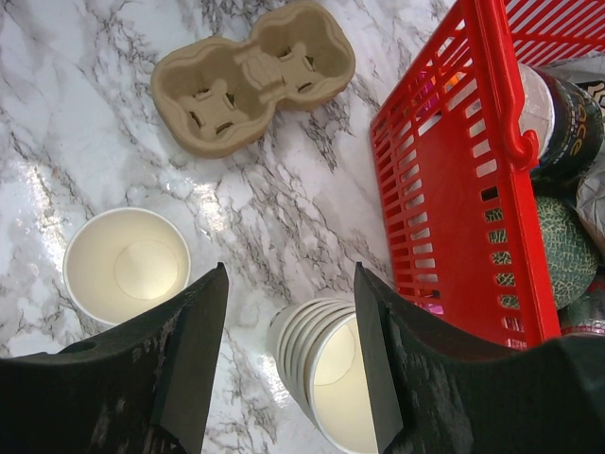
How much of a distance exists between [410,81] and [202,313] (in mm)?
322

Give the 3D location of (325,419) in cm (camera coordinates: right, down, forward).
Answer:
(1.4, 12.7, 24.6)

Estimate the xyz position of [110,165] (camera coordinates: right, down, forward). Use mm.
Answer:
(-202, -65, 382)

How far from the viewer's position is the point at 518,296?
235 mm

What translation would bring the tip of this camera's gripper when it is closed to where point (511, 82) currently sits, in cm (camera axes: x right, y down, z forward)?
(13.4, -11.0, 7.8)

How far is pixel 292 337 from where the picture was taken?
272 mm

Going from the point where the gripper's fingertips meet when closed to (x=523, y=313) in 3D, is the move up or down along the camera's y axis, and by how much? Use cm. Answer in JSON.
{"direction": "down", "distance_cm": 3.4}

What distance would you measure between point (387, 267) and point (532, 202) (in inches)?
9.39

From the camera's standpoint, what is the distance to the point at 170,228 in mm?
293

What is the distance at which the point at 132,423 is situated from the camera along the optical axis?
0.224ft

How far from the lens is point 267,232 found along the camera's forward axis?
1.378ft

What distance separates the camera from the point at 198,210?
40.1 centimetres

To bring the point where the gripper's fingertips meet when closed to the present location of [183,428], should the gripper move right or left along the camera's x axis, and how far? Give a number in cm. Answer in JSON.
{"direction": "left", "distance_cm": 2.5}

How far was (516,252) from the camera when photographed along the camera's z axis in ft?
0.762

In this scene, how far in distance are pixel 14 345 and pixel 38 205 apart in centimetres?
13.2

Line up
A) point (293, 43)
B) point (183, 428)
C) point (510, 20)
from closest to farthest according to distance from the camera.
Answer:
point (183, 428), point (510, 20), point (293, 43)

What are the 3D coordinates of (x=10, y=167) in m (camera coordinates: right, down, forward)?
(-0.287, -0.060, 0.357)

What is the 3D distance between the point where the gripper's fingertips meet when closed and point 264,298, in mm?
269

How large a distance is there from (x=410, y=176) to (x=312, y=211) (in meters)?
0.120

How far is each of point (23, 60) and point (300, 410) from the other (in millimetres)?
466

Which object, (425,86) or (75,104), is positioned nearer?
(425,86)

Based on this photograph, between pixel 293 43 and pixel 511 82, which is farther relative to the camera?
pixel 293 43

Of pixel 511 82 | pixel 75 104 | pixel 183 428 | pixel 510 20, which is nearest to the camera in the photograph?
pixel 183 428

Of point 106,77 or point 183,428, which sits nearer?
point 183,428

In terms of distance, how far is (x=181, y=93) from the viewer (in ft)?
1.257

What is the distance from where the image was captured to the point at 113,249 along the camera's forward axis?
0.372m

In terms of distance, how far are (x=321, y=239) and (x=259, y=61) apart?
0.203 meters
